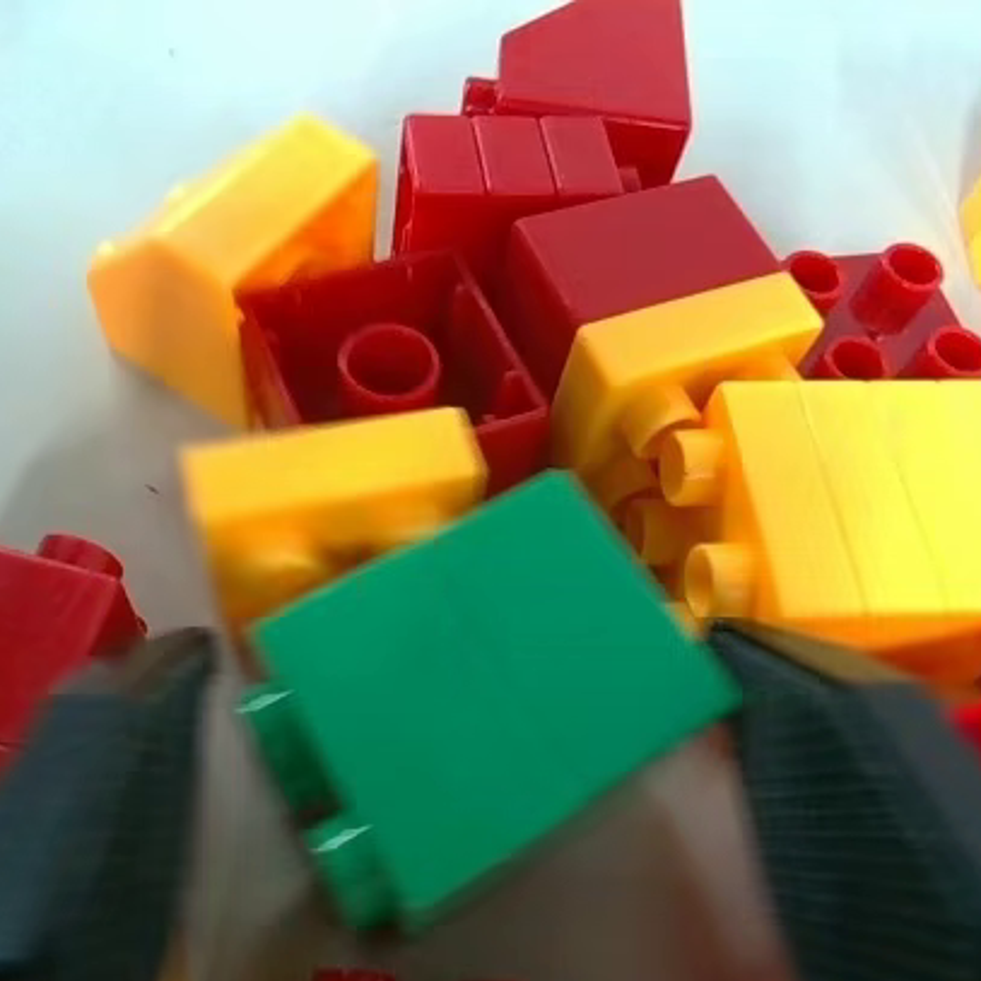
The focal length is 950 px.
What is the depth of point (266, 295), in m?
0.113
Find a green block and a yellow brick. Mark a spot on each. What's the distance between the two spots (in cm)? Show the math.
Green block: pixel (483, 688), depth ~ 8.8 cm
Yellow brick: pixel (324, 495), depth ~ 9.8 cm
Offset in the image plane ~ 2.4 cm
Depth offset = 9.8 - 8.8 = 1.0 cm
Straight-line distance = sqrt(offset in the image plane**2 + depth offset**2) = sqrt(2.4**2 + 1.0**2) = 2.6 cm
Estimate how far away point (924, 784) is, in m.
0.066
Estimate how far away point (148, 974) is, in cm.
7.9
